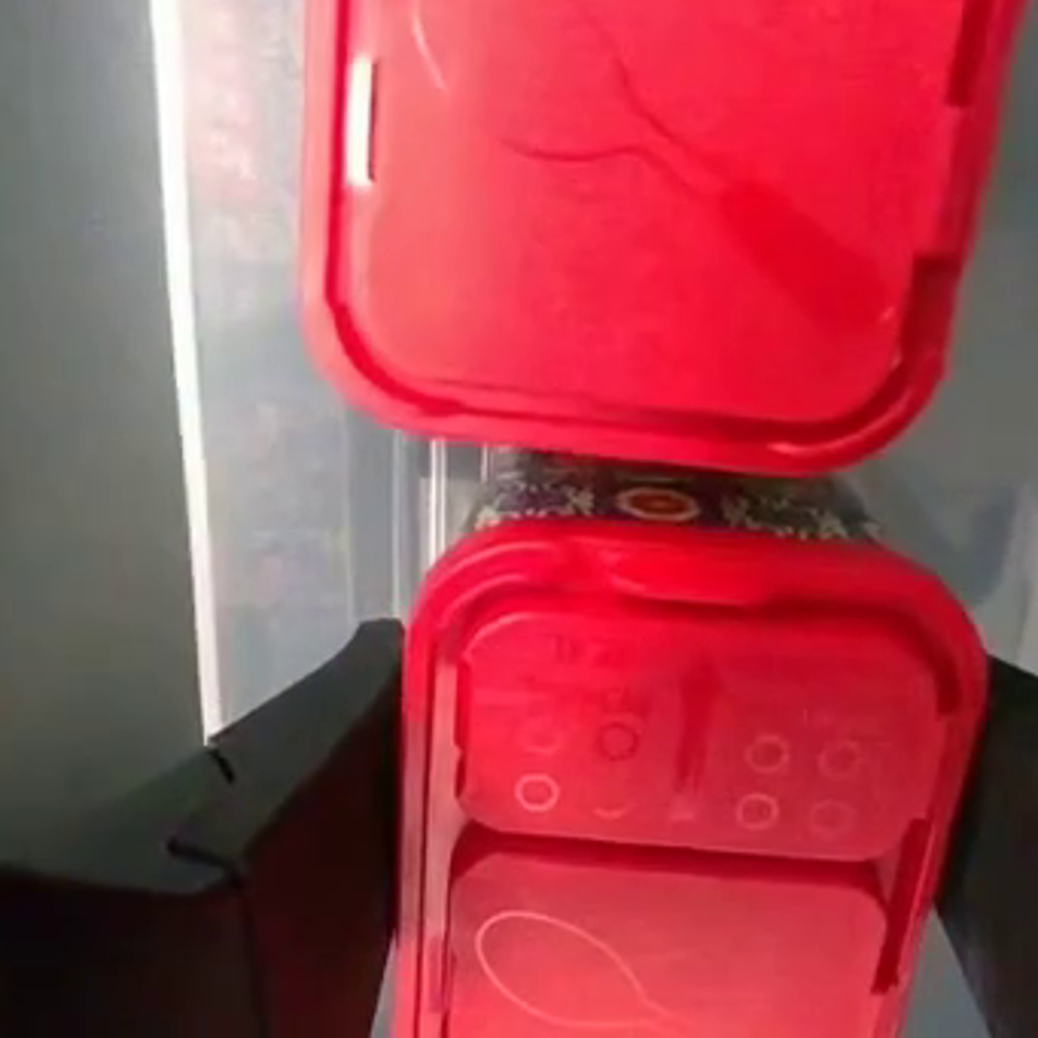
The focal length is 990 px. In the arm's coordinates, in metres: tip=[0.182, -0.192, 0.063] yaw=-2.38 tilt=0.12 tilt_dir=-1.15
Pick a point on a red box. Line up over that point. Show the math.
Red box: at (659, 826)
Where the gripper would land: (648, 670)
Offset right in the picture ~ -0.004 m
Offset up in the picture ~ -0.001 m
Picture right, in the arm's axes = (cos(yaw), sin(yaw)) = (cos(-2.38), sin(-2.38)) = (-0.724, -0.690)
Picture up, in the arm's axes = (-sin(yaw), cos(yaw)) = (0.690, -0.724)
Move = offset right * picture right + offset up * picture up = -0.004 * (-0.724, -0.690) + (-0.001) * (0.690, -0.724) = (0.002, 0.003) m
Target = tip + move = (0.182, -0.192) + (0.002, 0.003) = (0.184, -0.189) m
Length of the move = sqrt(0.002**2 + 0.003**2) = 0.004 m
Lined up before moving (within 0.02 m)? 0.004 < 0.02, so yes
